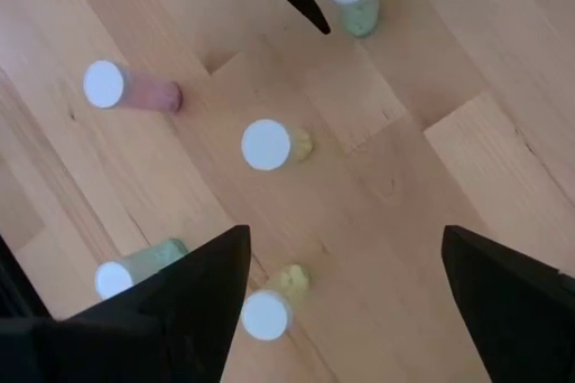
the bottles located at x=266, y=145 vertical misalignment, end effector frame: 0.8 cm up
the bottles located at x=266, y=145 left/right of gripper: Left
forward reach from the jaw tips to the bottles located at x=266, y=145: 8.2 cm
